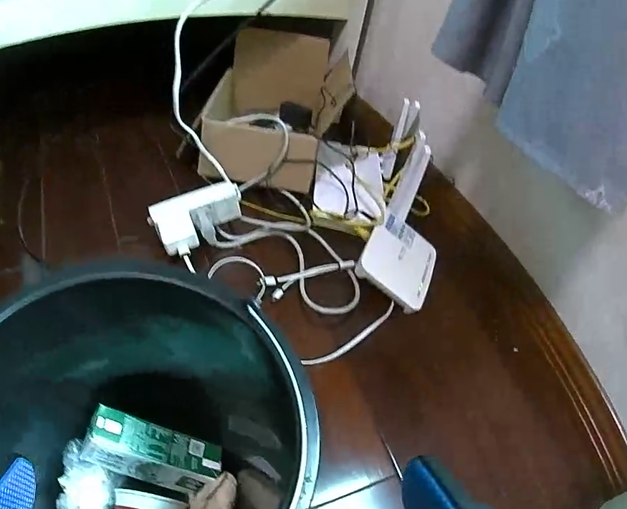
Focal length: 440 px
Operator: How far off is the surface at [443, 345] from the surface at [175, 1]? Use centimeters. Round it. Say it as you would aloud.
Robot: seventy centimetres
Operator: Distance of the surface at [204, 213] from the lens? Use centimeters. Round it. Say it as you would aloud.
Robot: sixty-three centimetres
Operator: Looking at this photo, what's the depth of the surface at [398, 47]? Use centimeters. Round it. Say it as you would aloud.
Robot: eighty centimetres
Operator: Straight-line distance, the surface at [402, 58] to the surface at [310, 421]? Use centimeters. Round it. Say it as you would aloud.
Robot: seventy-seven centimetres
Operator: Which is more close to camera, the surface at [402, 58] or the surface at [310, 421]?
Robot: the surface at [310, 421]
